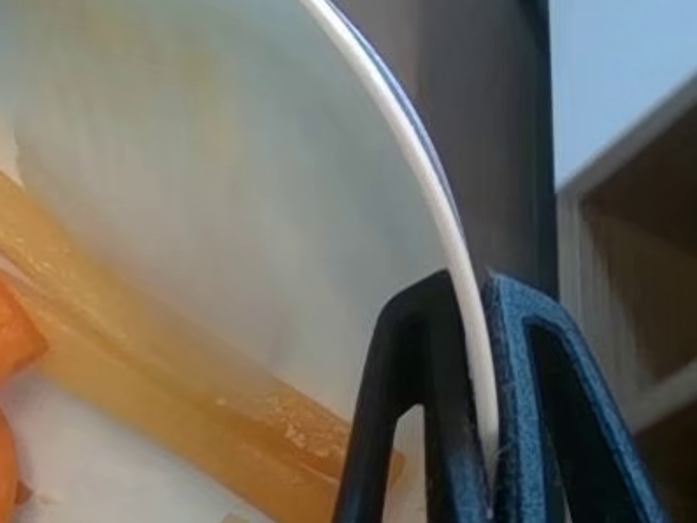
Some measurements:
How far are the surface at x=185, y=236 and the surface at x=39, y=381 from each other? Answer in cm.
4.2cm

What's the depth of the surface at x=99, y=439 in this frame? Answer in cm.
18.4cm

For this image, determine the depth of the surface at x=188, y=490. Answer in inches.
7.1in

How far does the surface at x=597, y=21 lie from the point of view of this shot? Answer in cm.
80.3cm

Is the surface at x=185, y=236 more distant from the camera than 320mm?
no

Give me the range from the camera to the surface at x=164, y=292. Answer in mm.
163mm

